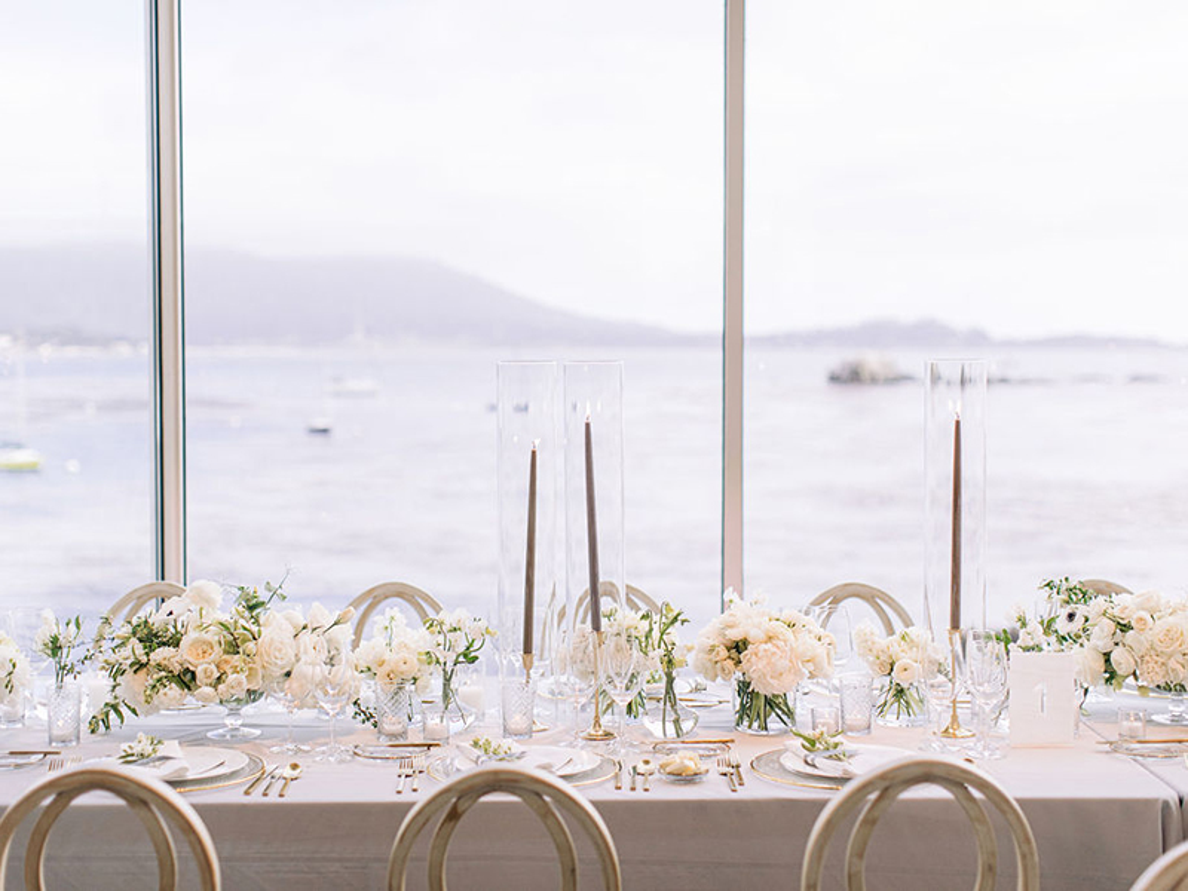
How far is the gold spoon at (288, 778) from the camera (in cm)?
201.6
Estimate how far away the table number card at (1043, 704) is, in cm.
218.8
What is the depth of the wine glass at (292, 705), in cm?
212.7
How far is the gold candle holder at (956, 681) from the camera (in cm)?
220.8
